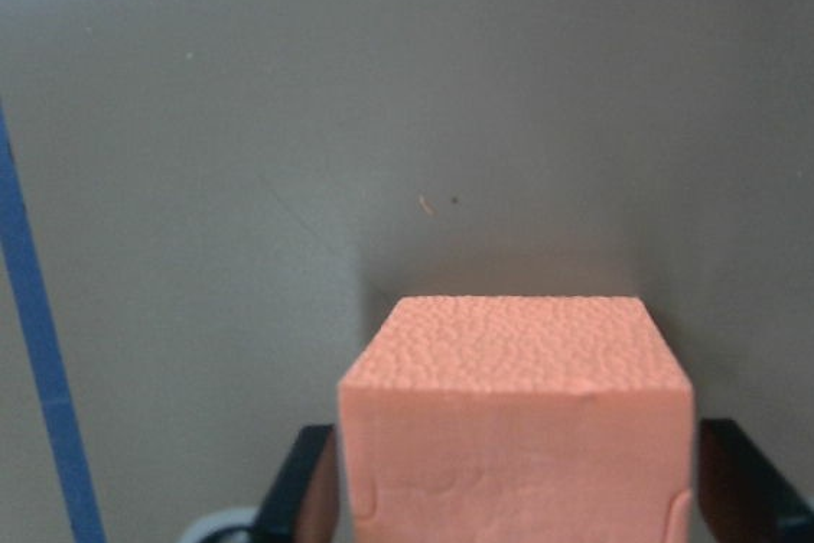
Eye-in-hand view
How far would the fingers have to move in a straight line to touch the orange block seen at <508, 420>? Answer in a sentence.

Measured at the fingertips, my distance to the orange block seen at <508, 420> is 5.2 cm.

